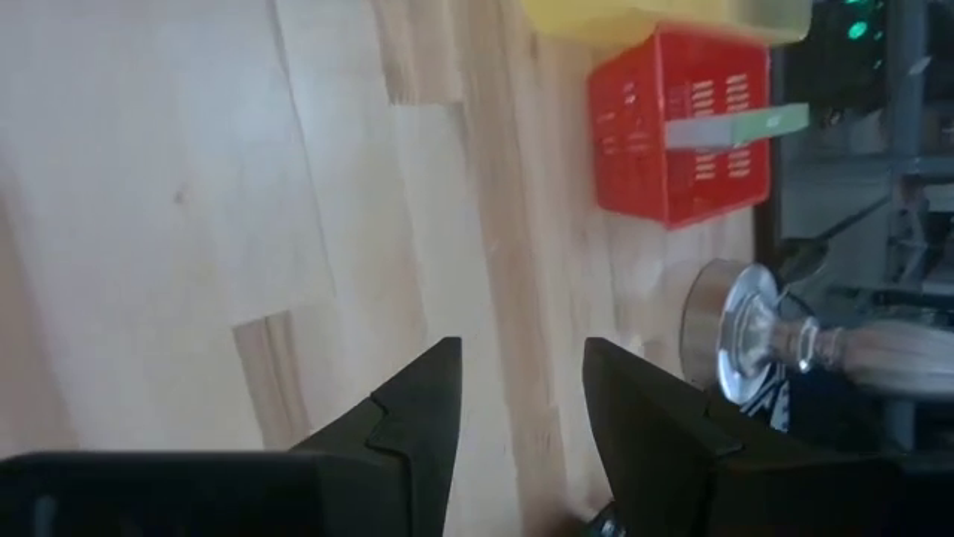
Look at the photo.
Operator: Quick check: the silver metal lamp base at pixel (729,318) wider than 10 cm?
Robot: no
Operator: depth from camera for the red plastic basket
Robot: 36.4 cm
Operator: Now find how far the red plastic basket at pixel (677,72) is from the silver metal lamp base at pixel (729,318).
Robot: 20.4 cm
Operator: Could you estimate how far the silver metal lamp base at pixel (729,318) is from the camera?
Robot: 40.6 cm
